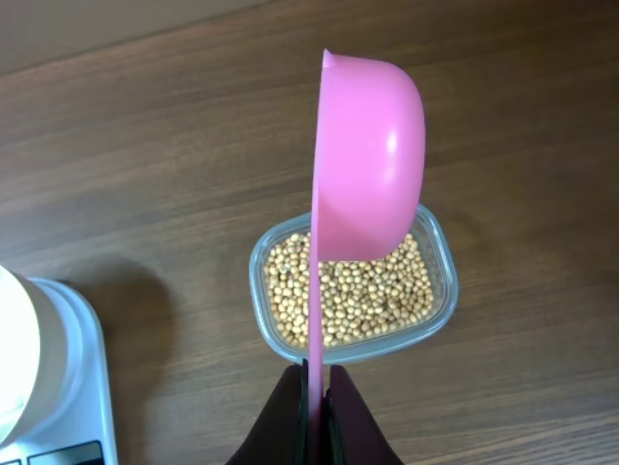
Measured from the camera, the beans @ 352,296 is 34.6 cm away.
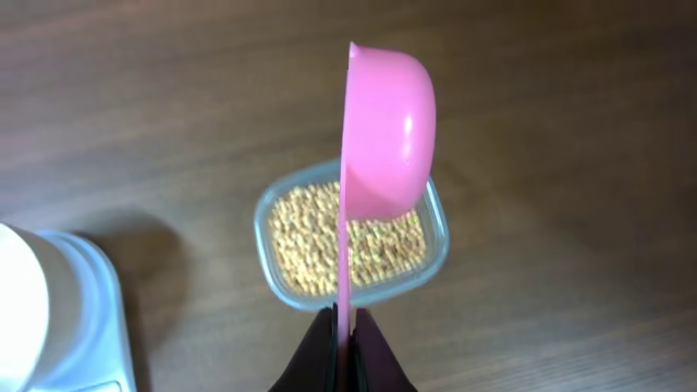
Measured from the camera, the pink scoop @ 387,131 is 10.4 cm away.
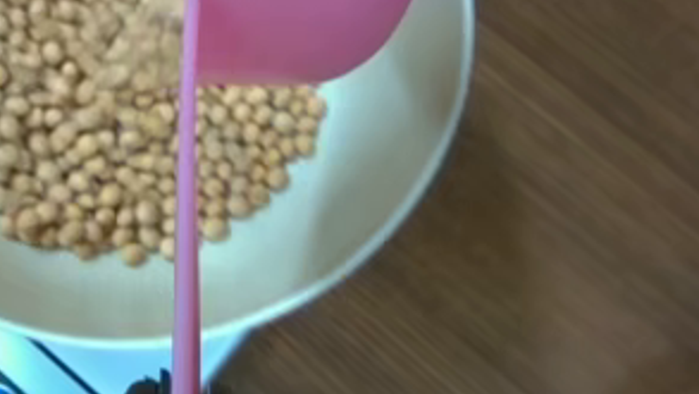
Measured from the camera, the spot at 44,168 is 21.3 cm away.
